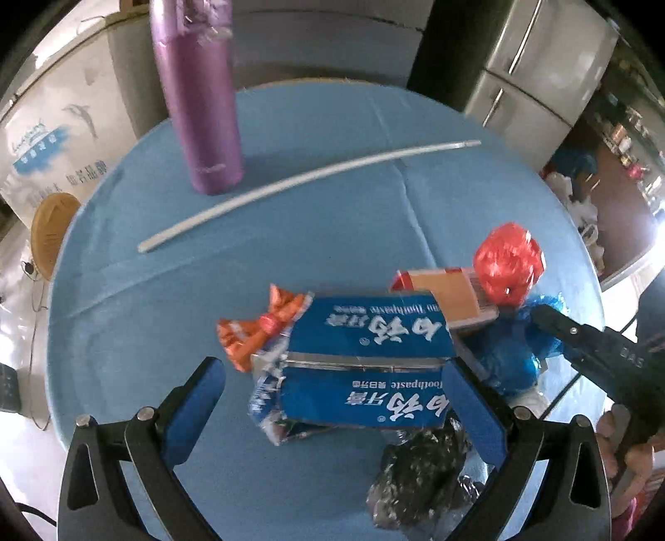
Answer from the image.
Q: For my depth test, please say which of the orange wrapper seen at (258,333) and the round blue table seen at (332,217) is the farther object. Tell me briefly.
A: The round blue table is more distant.
Q: What is the distance between the camera and the red plastic ball seen at (509,266)? Answer in inches. Tell me briefly.
A: 5.7 inches.
Q: Of the long white rod seen at (298,179) and the blue toothpaste box seen at (366,374), which has the smaller depth? Tell me briefly.
A: Pretty sure it's the blue toothpaste box.
Q: quick q: the brown carton seen at (449,300) under 3 inches from the cam? Answer yes or no.
A: No
Q: From where this photo was taken, how far away is the tall purple flask seen at (199,96)? Answer in inches. Tell me briefly.
A: Roughly 5.1 inches from the viewpoint.
Q: Which one is deeper in the image, point (176,349) or point (480,413)? Tell me briefly.
A: Point (176,349) is further.
Q: Tell me if point (279,470) is farther away than point (321,208). Answer yes or no.
A: No
